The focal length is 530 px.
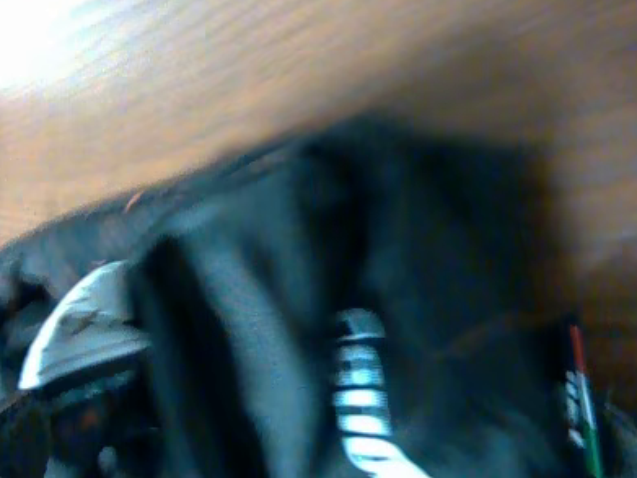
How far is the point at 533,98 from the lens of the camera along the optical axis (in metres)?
0.099

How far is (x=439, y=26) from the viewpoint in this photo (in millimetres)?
112

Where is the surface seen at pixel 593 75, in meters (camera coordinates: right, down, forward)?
(0.047, -0.028, 0.091)

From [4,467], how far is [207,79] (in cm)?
12.7

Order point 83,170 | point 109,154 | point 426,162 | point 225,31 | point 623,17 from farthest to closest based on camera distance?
1. point 83,170
2. point 109,154
3. point 225,31
4. point 426,162
5. point 623,17

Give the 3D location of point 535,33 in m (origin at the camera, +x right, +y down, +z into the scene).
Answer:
(0.040, -0.038, 0.098)

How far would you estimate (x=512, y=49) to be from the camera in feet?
0.331

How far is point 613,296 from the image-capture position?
3.58 inches

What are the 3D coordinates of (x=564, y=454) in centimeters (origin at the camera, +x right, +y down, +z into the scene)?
(4.4, 3.8, 9.5)

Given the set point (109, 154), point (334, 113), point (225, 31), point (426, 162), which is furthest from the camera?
point (109, 154)

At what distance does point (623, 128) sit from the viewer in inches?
3.49

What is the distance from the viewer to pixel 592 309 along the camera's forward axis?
94 mm

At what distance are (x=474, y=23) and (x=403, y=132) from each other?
0.026 m

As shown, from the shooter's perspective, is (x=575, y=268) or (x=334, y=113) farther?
(x=334, y=113)

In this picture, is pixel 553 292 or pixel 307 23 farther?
pixel 307 23

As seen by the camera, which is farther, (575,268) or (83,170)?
(83,170)

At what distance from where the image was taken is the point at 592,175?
0.092m

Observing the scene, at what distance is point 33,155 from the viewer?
0.294m

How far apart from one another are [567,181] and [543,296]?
0.021 metres

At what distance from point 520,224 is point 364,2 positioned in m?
0.065

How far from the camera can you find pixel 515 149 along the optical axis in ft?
0.334

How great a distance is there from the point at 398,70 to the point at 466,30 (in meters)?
0.018
